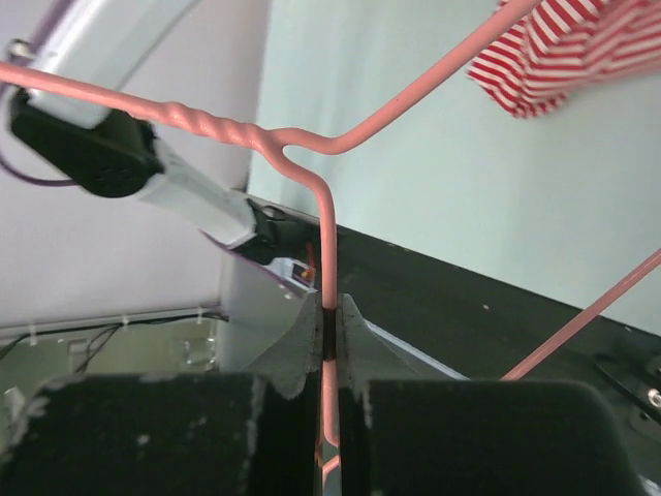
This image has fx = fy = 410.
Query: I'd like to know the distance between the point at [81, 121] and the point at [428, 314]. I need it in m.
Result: 0.423 meters
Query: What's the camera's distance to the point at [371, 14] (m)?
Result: 0.579 meters
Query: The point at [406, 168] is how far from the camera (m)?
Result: 0.539 meters
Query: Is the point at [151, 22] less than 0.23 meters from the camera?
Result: no
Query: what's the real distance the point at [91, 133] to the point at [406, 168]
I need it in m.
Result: 0.362 meters
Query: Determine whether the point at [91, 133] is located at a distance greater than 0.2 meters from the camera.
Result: yes
